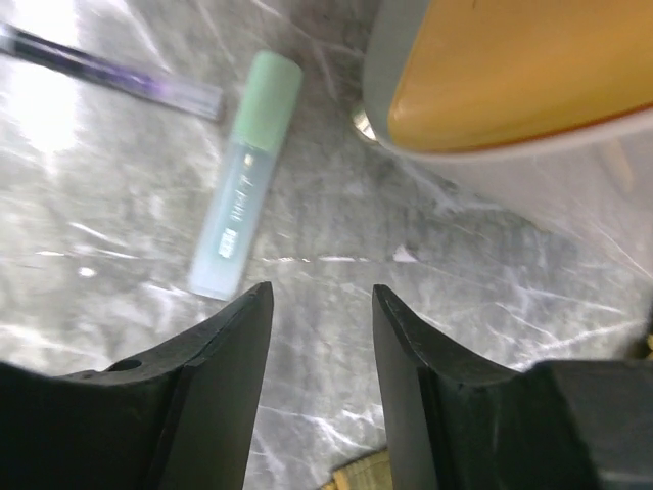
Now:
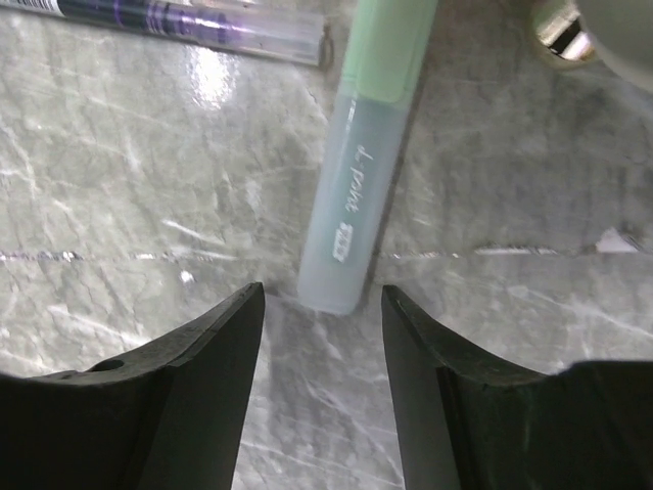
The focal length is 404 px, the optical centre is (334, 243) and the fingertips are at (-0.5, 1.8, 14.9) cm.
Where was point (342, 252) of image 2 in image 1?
[226, 250]
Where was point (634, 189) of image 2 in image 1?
[412, 222]
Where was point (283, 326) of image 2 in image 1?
[171, 316]
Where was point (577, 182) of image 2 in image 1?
[381, 215]
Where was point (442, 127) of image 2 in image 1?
[298, 171]
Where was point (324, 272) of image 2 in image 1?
[212, 266]
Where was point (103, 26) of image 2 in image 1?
[42, 64]
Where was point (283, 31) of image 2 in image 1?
[193, 93]
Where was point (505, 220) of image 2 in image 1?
[338, 237]
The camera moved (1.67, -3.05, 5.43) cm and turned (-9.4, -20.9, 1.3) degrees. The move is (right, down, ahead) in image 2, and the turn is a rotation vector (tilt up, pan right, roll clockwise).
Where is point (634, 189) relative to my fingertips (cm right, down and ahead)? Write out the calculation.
Same point in image 1: (412, 222)
Lens distortion: small
With the camera's turn undone = (412, 222) rotated by (9.4, 20.9, -1.3) degrees = (588, 141)
Parallax in y = 141 - 189 = -48 px
Pixels from centre = 141 - 243 = -102 px
Depth = (focal length × move down - pixels from centre × move ahead) / parallax = (404 × (-3.05) - (-102) × 5.43) / (-48) = (-1232.2 - (-553.86)) / (-48) = -678.34 / (-48) = 14.1 cm
Right of the camera = (x - centre x) × depth / focal length = (634 - 334) × 14.1 / 404 = 10.5 cm
Down from the camera = (y - centre y) × depth / focal length = (189 - 243) × 14.1 / 404 = -1.9 cm
From the fingertips = (right, down, depth) - fingertips = (10.5, -1.9, 14.1) - (-0.5, 1.8, 14.9) = (11.0, -3.7, -0.8) cm
Would closing now pinch that exact spot? no
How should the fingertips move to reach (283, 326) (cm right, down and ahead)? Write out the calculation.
Same point in image 1: (171, 316)
Lens distortion: small
With the camera's turn undone = (171, 316) rotated by (9.4, 20.9, -1.3) degrees = (329, 247)
Parallax in y = 247 - 326 = -79 px
Pixels from centre = 247 - 243 = 4 px
Depth = (focal length × move down - pixels from centre × move ahead) / parallax = (404 × (-3.05) - 4 × 5.43) / (-79) = (-1232.2 - 21.72) / (-79) = -1253.92 / (-79) = 15.9 cm
Right of the camera = (x - centre x) × depth / focal length = (283 - 334) × 15.9 / 404 = -2.0 cm
Down from the camera = (y - centre y) × depth / focal length = (326 - 243) × 15.9 / 404 = 3.3 cm
From the fingertips = (right, down, depth) - fingertips = (-2.0, 3.3, 15.9) - (-0.5, 1.8, 14.9) = (-1.5, 1.5, 1.0) cm
Would closing now pinch that exact spot? maybe
